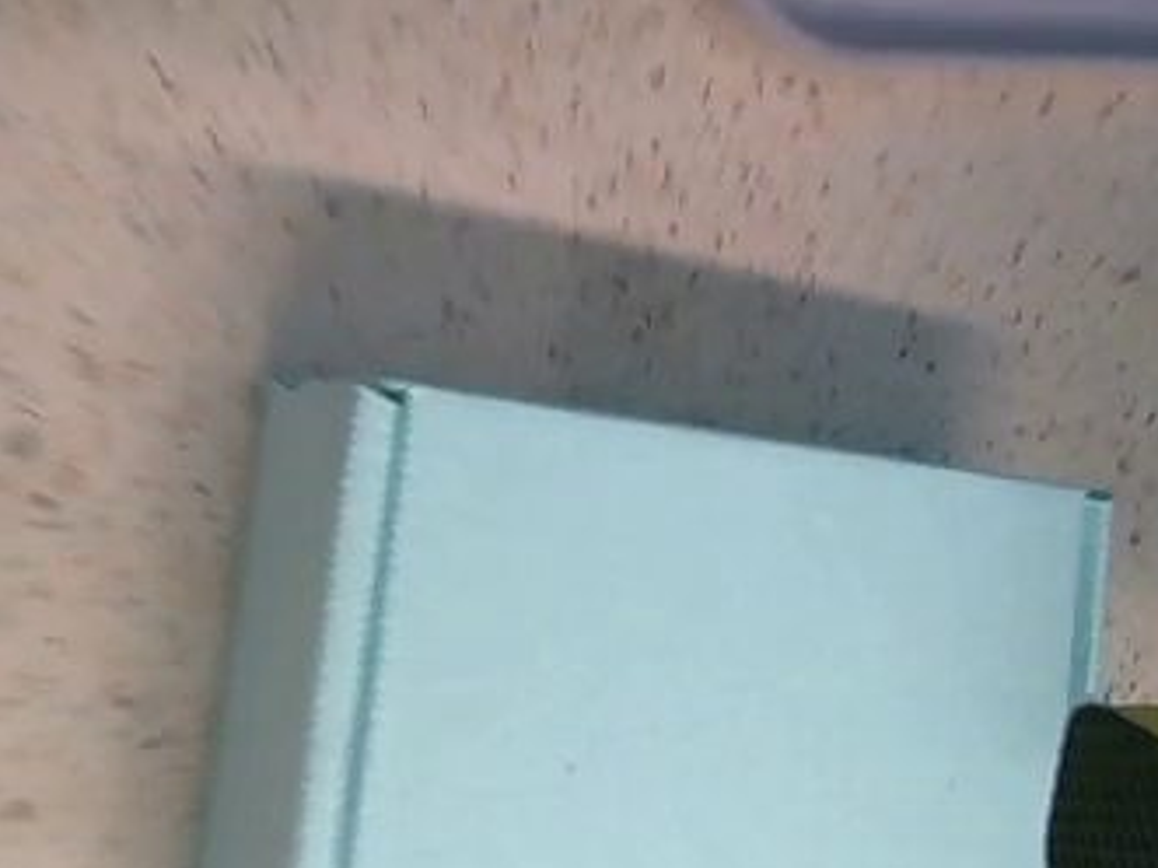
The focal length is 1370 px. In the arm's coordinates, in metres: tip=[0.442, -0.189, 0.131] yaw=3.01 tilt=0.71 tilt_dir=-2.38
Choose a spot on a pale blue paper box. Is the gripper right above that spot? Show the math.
Pale blue paper box: pixel (645, 736)
Spot straight below the gripper: (8, 545)
Error right in the image: about 0.083 m
Error up in the image: about -0.027 m
Image right, in the arm's axes = (cos(yaw), sin(yaw)) = (cos(3.01), sin(3.01)) = (-0.991, 0.131)
Image up, in the arm's axes = (-sin(yaw), cos(yaw)) = (-0.131, -0.991)
Move = error right * image right + error up * image up = 0.083 * (-0.991, 0.131) + (-0.027) * (-0.131, -0.991) = (-0.079, 0.038) m
New position = tip + move = (0.442, -0.189) + (-0.079, 0.038) = (0.363, -0.151) m
Length of the move = sqrt((-0.079)^2 + 0.038^2) = 0.088 m
Lined up (within 0.02 m)? 0.088 >= 0.02, so no
